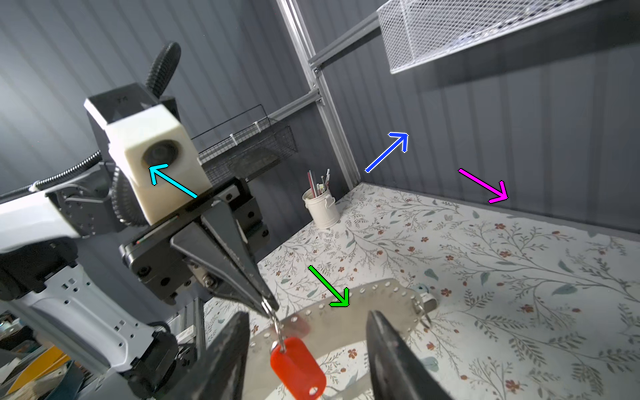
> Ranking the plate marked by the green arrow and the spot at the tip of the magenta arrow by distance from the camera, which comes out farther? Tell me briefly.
The spot at the tip of the magenta arrow is further.
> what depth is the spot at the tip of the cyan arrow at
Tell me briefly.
Roughly 0.125 metres from the viewpoint.
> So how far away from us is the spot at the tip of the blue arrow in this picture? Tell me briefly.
Maybe 0.659 metres.
